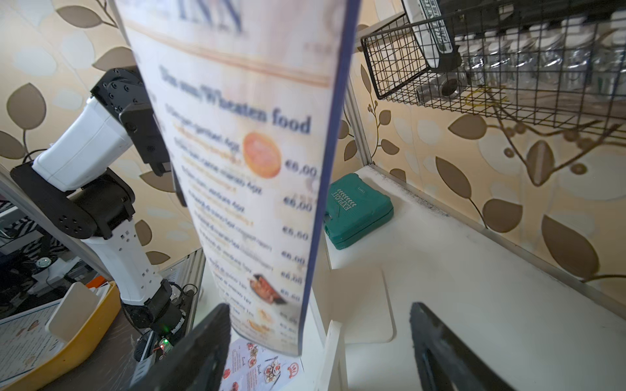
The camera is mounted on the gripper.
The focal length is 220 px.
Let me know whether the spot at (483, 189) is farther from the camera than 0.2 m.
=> Yes
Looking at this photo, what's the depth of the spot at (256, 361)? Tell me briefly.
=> Around 0.443 m.
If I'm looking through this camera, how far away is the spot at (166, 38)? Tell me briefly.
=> 0.062 m.
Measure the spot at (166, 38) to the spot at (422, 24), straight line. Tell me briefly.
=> Roughly 0.313 m.
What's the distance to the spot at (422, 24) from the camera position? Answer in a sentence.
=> Its depth is about 0.273 m.
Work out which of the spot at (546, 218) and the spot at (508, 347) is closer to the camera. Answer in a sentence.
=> The spot at (508, 347) is closer.
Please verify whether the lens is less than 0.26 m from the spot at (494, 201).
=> No
